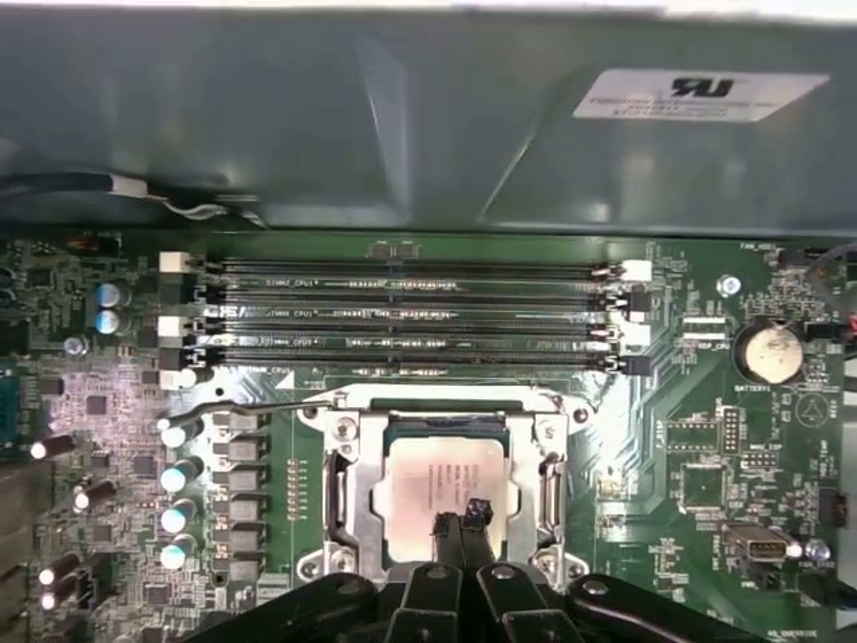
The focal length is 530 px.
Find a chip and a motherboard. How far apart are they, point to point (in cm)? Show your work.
Chip: pixel (435, 474), depth: about 17.9 cm
Motherboard: pixel (248, 411), depth: about 18.0 cm
Gap in the image plane: about 6.7 cm
Depth gap = 18.0 - 17.9 = 0.1 cm
Distance = sqrt(gap in the image plane^2 + depth gap^2) = sqrt(6.7^2 + 0.1^2) = 6.7 cm
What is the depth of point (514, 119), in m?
0.09
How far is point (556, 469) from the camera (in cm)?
18.2
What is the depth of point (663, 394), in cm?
18.8
